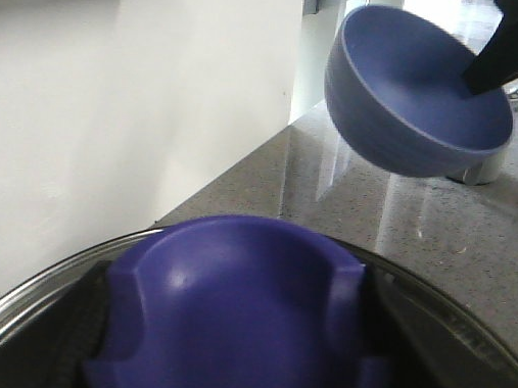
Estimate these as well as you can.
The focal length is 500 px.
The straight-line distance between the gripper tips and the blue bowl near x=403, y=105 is 34.3 centimeters.
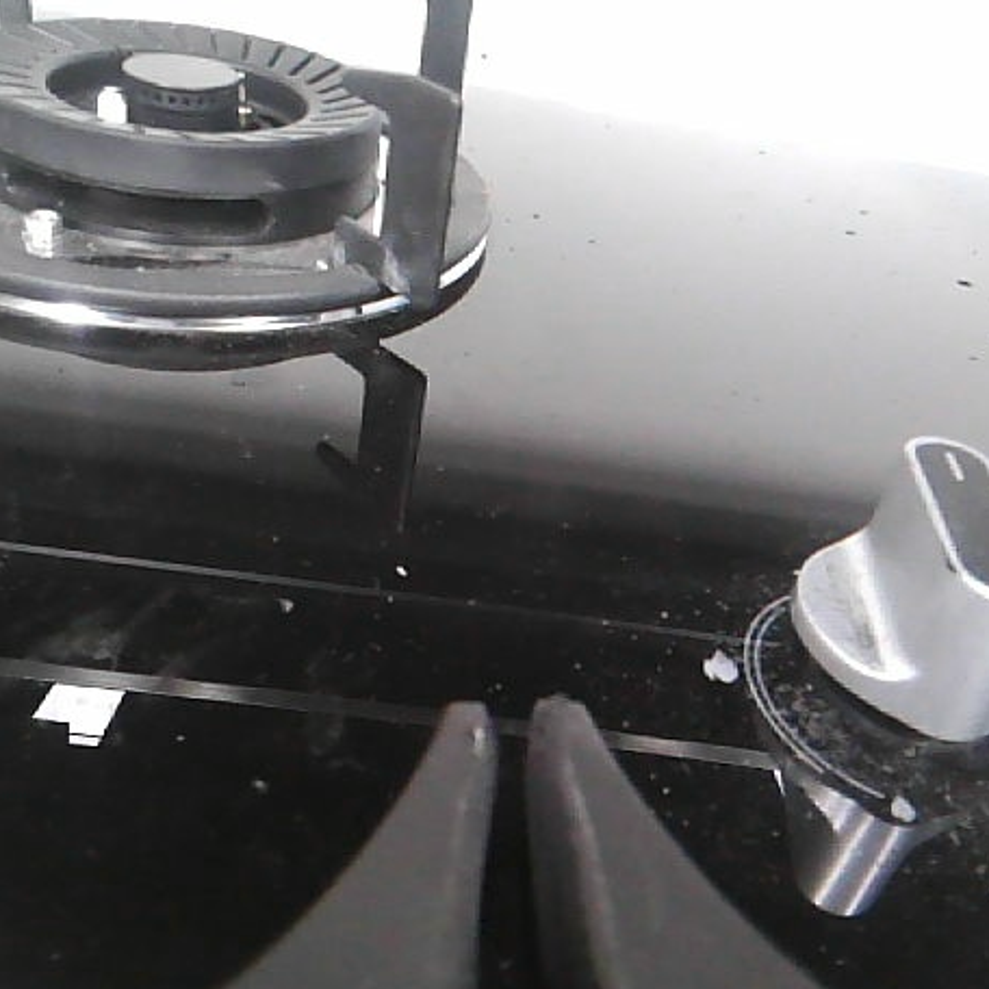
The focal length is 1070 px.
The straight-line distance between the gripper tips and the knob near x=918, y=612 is 8.0 centimeters.
